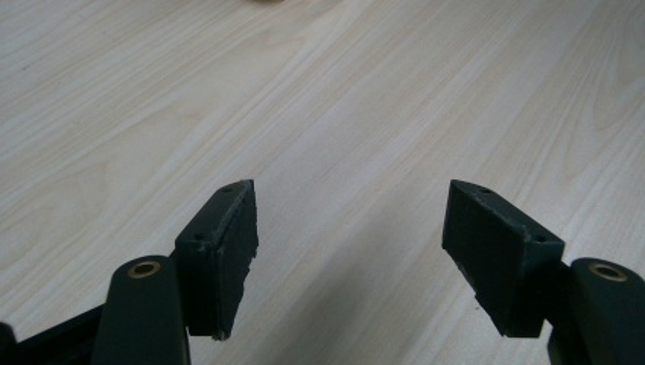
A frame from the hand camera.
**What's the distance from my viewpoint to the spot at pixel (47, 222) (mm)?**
154 millimeters

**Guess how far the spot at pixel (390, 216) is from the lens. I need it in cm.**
15.8 centimeters

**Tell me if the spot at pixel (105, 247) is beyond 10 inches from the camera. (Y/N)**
N

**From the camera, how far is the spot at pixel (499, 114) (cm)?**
18.4 centimeters

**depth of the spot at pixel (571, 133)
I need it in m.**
0.179 meters

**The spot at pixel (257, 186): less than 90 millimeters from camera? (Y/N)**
N

